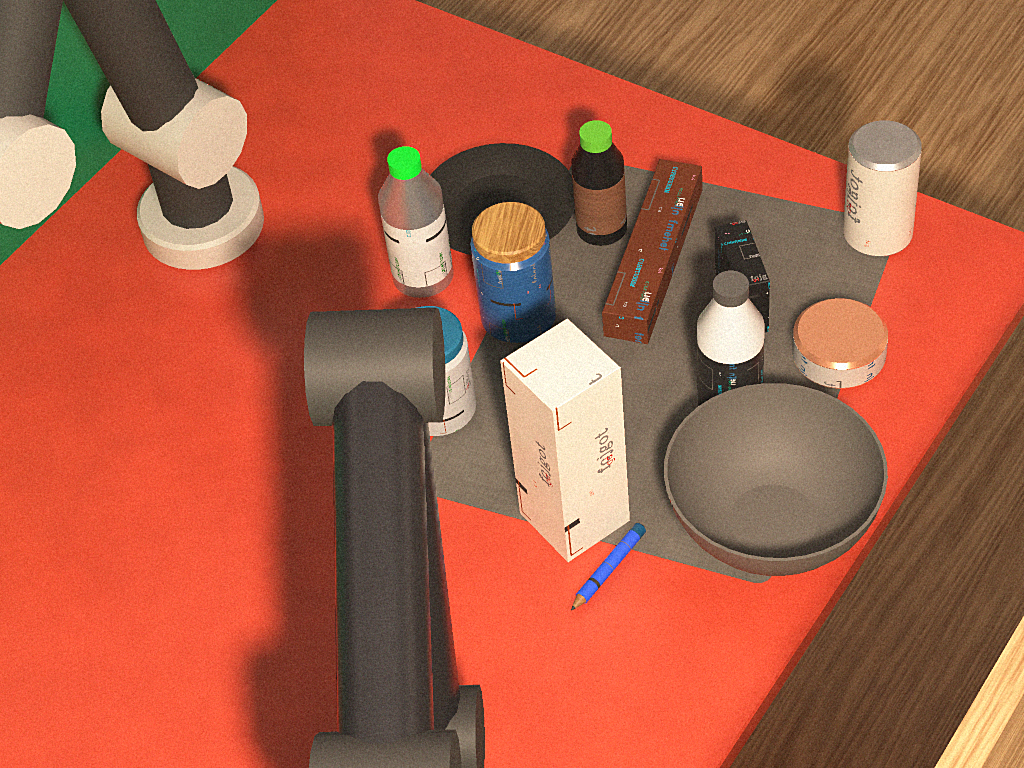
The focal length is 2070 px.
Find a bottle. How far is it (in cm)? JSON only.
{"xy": [415, 226], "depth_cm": 190.7}
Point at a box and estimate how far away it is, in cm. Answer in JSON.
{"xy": [567, 438], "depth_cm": 165.0}
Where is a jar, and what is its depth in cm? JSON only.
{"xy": [513, 272], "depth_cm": 185.3}
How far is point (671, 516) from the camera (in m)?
1.795
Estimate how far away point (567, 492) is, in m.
1.701
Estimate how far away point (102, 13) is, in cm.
177.2
